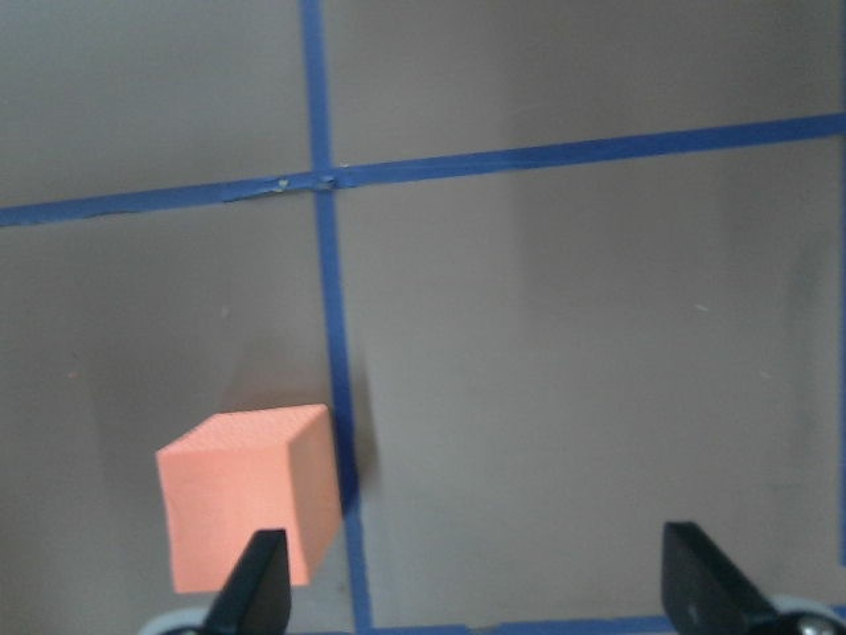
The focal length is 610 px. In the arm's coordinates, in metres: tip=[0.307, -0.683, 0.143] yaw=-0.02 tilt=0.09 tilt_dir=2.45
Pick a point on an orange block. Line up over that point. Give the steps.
Orange block: at (247, 472)
Spot straight below the gripper: (474, 422)
Offset right in the image ≈ -0.094 m
Offset up in the image ≈ -0.009 m
Image right, in the arm's axes = (cos(yaw), sin(yaw)) = (cos(-0.02), sin(-0.02)) = (1.000, -0.020)
Image up, in the arm's axes = (-sin(yaw), cos(yaw)) = (0.020, 1.000)
Move = offset right × image right + offset up × image up = -0.094 × (1.000, -0.020) + (-0.009) × (0.020, 1.000) = (-0.094, -0.007) m
Goal = tip + move = (0.307, -0.683) + (-0.094, -0.007) = (0.213, -0.690) m
Distance to move = √((-0.094)² + (-0.007)²) = 0.094 m
Lined up already (within 0.02 m)? 0.094 ≥ 0.02, so no
